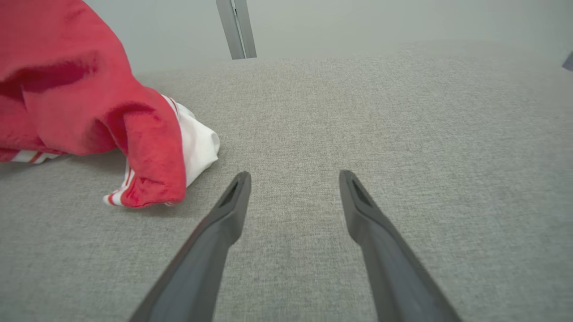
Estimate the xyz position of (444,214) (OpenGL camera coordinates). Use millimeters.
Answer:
(99, -34, -135)

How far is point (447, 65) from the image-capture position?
0.268 meters

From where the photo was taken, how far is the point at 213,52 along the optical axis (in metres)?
0.653

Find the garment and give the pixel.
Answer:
[89, 103]

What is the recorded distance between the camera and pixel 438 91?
0.742ft

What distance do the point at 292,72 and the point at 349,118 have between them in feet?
0.396

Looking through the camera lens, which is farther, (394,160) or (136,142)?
(394,160)

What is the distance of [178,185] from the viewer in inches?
5.39

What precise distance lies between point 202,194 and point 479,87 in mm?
292

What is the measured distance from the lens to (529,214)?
13.0cm

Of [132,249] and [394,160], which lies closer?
[132,249]

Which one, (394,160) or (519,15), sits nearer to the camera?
(394,160)

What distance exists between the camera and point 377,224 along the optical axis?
77mm

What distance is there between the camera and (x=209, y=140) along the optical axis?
16.6 cm

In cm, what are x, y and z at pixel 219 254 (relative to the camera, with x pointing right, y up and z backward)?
(-2.1, -3.1, -7.2)

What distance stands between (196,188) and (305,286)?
10.2cm

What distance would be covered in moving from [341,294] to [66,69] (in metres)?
0.246

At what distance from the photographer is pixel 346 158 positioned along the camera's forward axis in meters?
0.172
